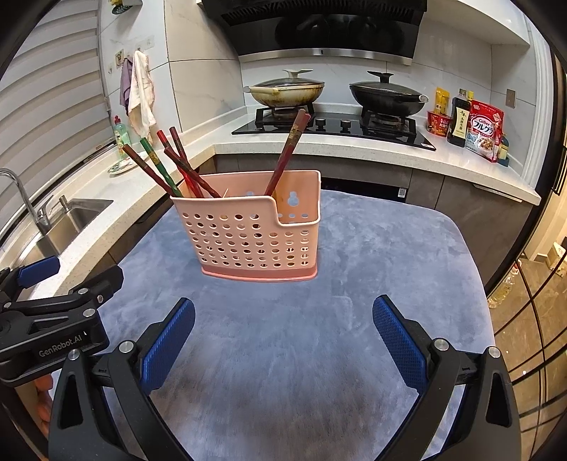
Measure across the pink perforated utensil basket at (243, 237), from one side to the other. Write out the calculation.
Physical size: about 15.8 cm
Edge pixels: (245, 172), (248, 281)
Size in the image = sqrt((248 - 245)^2 + (281 - 172)^2) = 109 px
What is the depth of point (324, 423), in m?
0.17
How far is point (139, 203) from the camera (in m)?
0.44
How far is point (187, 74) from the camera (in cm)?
61.5
